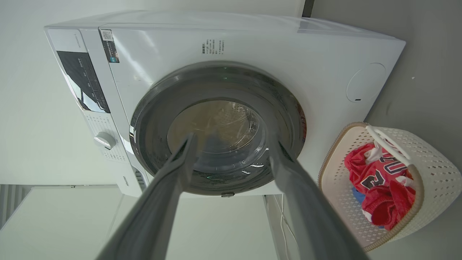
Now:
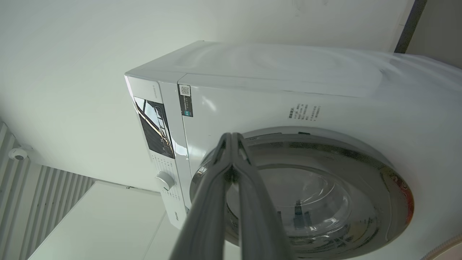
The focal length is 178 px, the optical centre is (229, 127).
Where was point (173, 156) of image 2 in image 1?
[108, 111]
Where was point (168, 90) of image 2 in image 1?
[90, 37]
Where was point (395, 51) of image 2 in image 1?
[302, 16]
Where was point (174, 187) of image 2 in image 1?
[117, 146]
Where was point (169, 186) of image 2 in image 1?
[111, 145]
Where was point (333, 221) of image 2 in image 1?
[258, 150]
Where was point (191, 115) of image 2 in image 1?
[117, 61]
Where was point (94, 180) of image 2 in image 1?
[29, 187]
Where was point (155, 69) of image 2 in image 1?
[75, 22]
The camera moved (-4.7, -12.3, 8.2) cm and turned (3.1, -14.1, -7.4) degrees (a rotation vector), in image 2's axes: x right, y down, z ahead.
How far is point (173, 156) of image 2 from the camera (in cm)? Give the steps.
In image 1: (108, 111)
Lens distortion: small
Corrected for the turn = (108, 111) rotated by (-3.1, 14.1, 7.4) degrees = (166, 111)
Parallax in y = 111 - 156 = -45 px
Pixels from centre = 111 - 127 = -16 px
Depth = (focal length * move down - pixels from centre * move ahead) / parallax = (178 * (-12.3) - (-16) * 8.2) / (-45) = (-2189.4 - (-131.2)) / (-45) = -2058.2 / (-45) = 45.7 cm
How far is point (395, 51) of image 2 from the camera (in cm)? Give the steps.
In image 1: (302, 16)
Lens distortion: too large to triangulate
Depth by eye ~ 72.1 cm
